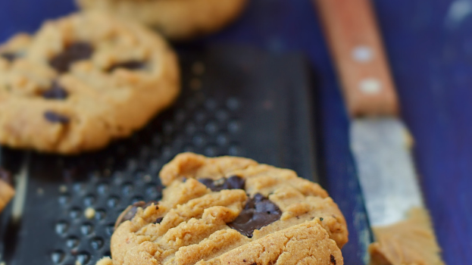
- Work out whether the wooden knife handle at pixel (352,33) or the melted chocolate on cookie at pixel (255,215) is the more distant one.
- The wooden knife handle
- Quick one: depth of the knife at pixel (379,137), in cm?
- 35.2 cm
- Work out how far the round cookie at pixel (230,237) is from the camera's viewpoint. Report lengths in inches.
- 11.5 in
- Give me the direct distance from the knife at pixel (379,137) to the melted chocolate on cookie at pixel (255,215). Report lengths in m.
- 0.073 m
